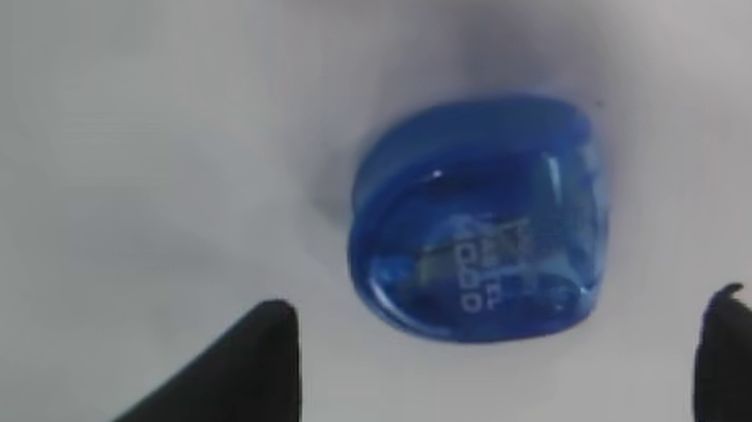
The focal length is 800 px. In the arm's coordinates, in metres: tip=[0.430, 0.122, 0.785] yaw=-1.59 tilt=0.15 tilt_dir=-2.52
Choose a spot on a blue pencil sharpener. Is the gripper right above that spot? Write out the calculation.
Blue pencil sharpener: at (484, 213)
Going straight down, the gripper lands at: (498, 340)
Error right in the picture ≈ -0.001 m
Error up in the picture ≈ 0.023 m
Picture right, in the arm's axes = (cos(yaw), sin(yaw)) = (cos(-1.59), sin(-1.59)) = (-0.019, -1.000)
Picture up, in the arm's axes = (-sin(yaw), cos(yaw)) = (1.000, -0.019)
Move = error right * picture right + error up * picture up = -0.001 * (-0.019, -1.000) + 0.023 * (1.000, -0.019) = (0.023, 0.001) m
Target = tip + move = (0.430, 0.122) + (0.023, 0.001) = (0.453, 0.123) m
Distance to move = sqrt(0.023^2 + 0.001^2) = 0.023 m
Lined up (within 0.02 m)? 0.023 >= 0.02, so no
